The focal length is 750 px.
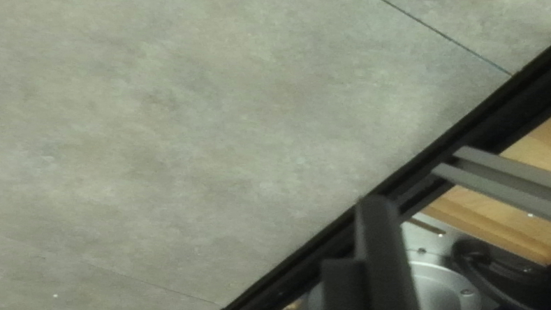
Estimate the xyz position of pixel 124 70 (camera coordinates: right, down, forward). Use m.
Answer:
(-0.075, -0.042, 0.390)

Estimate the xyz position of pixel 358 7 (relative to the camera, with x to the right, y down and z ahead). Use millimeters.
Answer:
(38, -66, 342)

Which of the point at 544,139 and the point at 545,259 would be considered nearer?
the point at 544,139

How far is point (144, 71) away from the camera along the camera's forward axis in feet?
1.275

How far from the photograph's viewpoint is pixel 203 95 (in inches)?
15.67

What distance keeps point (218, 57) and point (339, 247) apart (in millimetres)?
169

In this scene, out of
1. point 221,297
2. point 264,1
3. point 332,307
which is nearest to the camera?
point 332,307

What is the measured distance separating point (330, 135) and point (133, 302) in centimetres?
26.0

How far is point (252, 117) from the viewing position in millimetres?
407

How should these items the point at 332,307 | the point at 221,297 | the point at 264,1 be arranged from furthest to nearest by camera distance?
the point at 221,297
the point at 264,1
the point at 332,307

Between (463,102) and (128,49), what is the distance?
170mm

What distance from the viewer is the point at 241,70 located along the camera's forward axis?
38.1 centimetres

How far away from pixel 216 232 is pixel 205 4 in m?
0.190

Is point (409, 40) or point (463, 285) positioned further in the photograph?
point (463, 285)

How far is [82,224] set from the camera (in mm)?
506

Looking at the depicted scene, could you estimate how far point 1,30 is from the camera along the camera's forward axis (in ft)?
1.238

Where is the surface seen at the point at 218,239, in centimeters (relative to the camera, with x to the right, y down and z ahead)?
(-3.7, 5.7, 50.7)

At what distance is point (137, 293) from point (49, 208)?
0.115 m

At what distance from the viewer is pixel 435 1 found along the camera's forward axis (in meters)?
0.334

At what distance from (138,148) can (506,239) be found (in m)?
0.250

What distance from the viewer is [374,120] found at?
1.307ft

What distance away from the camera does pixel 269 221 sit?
0.483 m

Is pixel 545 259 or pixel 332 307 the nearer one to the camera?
pixel 332 307
